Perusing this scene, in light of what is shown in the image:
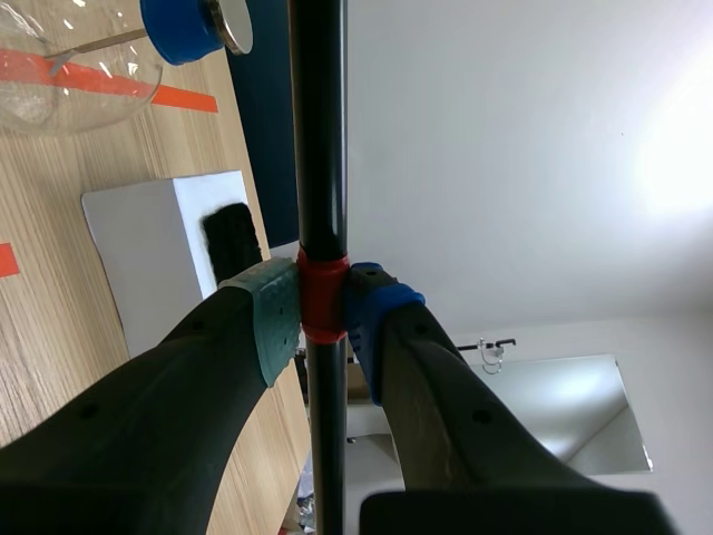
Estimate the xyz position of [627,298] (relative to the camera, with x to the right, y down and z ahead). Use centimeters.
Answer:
(135.3, 16.9, 221.1)

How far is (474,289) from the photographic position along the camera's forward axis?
7.016 feet

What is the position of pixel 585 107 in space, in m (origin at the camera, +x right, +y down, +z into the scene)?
(0.761, -0.541, 1.480)

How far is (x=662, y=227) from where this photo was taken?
73.69 inches

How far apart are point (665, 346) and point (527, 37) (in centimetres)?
184.5

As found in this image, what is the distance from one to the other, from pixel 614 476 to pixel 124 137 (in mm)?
2463

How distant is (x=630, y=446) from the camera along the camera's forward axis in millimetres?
2108

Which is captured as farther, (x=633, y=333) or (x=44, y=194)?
(x=633, y=333)

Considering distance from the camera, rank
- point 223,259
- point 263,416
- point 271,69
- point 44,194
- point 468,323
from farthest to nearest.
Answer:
point 468,323 → point 271,69 → point 263,416 → point 223,259 → point 44,194

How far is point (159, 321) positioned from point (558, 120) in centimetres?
155.3

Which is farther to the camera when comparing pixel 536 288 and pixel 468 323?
pixel 468 323

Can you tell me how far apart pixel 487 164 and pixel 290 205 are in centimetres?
114.7

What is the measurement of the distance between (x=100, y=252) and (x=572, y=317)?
7.871ft

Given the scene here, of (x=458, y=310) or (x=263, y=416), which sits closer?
(x=263, y=416)

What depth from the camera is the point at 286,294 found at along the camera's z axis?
11.5 centimetres

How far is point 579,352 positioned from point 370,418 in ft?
3.859

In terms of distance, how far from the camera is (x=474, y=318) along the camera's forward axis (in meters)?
2.304

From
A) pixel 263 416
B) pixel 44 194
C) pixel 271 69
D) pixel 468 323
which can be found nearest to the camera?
pixel 44 194

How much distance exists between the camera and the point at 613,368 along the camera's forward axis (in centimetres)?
225.5

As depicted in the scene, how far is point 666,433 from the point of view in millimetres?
2071

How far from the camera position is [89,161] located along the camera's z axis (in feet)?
1.059

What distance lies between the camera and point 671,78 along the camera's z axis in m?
1.414

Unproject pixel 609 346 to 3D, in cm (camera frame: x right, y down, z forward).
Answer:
(132.3, 43.5, 232.1)
